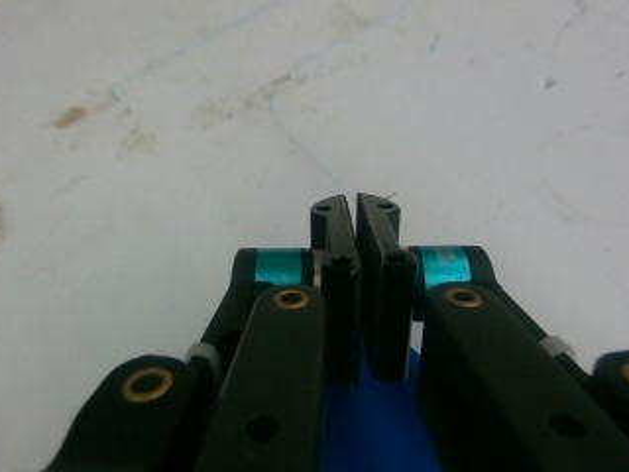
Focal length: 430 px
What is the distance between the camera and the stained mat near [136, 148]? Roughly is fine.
0.20 m
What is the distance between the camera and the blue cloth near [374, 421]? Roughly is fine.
0.11 m
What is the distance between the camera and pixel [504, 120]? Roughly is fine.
0.19 m
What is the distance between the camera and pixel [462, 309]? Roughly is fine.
0.07 m
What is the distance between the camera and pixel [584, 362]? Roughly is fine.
0.14 m
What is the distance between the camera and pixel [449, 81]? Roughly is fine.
0.21 m
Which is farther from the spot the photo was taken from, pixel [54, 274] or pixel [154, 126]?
pixel [154, 126]
